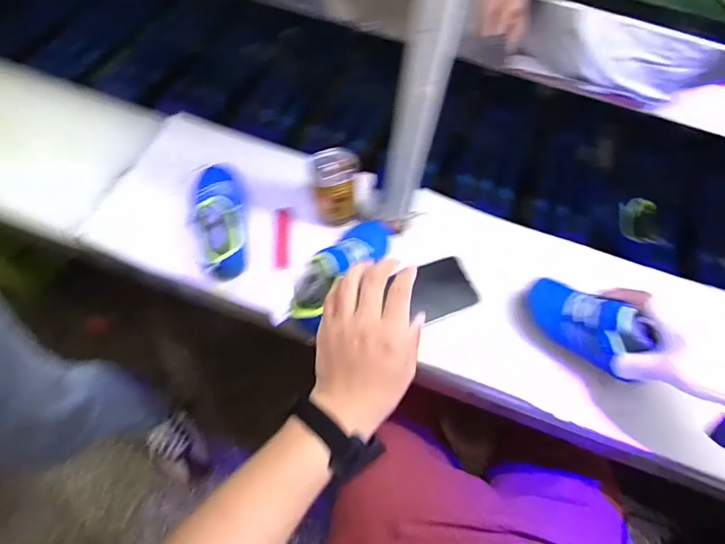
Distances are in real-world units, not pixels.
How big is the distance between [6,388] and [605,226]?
853mm

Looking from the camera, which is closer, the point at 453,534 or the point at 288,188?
the point at 453,534

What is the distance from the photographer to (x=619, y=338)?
0.485 m

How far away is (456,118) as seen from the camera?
0.939 m

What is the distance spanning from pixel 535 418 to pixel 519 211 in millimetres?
382

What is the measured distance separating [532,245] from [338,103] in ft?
1.784

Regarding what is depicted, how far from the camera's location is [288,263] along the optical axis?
0.609m

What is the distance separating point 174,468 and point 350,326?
0.916 m

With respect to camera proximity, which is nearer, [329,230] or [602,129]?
[329,230]

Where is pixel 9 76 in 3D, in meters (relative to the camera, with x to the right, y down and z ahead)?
(-0.607, -0.338, 0.787)

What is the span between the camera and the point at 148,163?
0.649 meters

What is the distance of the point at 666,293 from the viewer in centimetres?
63.9

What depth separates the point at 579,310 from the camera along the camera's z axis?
1.667 ft

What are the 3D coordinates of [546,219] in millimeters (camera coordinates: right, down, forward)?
(319, -92, 763)

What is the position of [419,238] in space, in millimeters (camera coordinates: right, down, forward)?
(83, -48, 637)

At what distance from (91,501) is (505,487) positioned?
38.21 inches

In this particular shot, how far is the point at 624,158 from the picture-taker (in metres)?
0.797

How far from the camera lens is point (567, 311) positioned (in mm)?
514

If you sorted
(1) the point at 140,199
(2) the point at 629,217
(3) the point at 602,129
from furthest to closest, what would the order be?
(3) the point at 602,129 > (2) the point at 629,217 > (1) the point at 140,199

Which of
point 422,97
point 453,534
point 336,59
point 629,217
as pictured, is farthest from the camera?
point 336,59

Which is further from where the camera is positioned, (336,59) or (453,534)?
(336,59)

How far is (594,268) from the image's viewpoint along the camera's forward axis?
2.088ft

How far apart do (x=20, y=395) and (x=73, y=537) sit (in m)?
0.692
